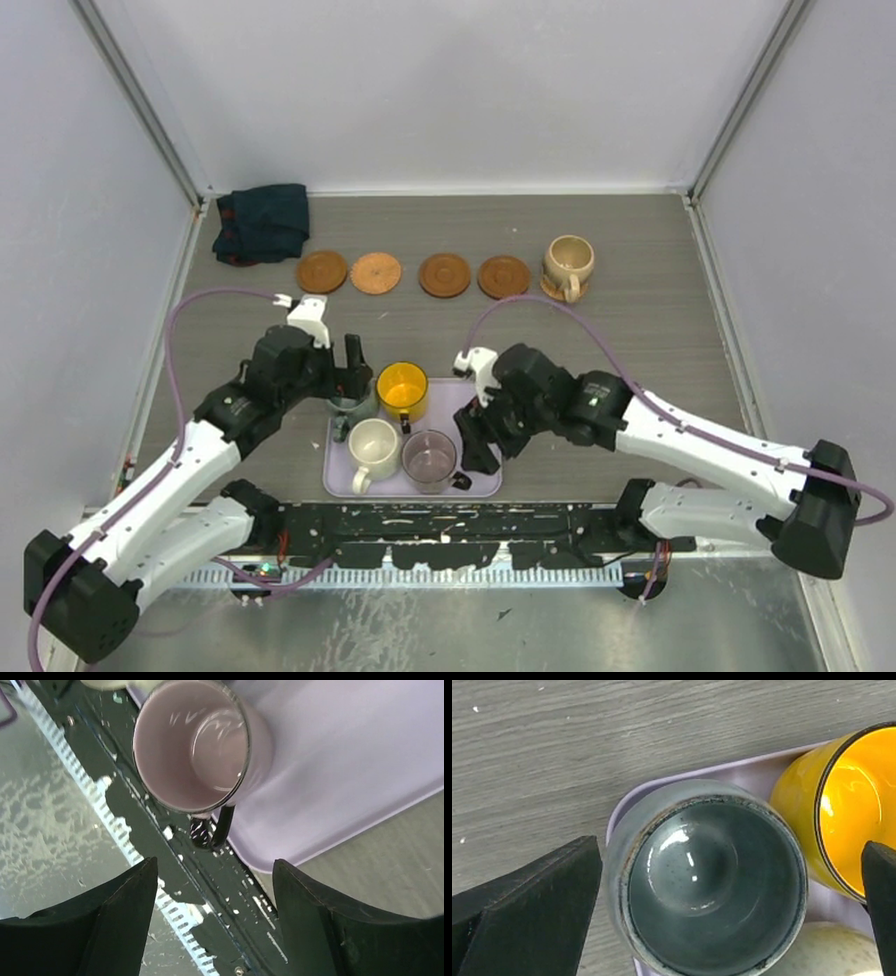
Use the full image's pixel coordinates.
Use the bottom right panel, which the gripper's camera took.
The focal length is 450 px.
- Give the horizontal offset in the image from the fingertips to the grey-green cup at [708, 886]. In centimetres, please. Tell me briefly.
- 1.4cm left to line up with the grey-green cup at [708, 886].
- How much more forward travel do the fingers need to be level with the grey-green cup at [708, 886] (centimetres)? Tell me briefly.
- 4.3cm ahead.
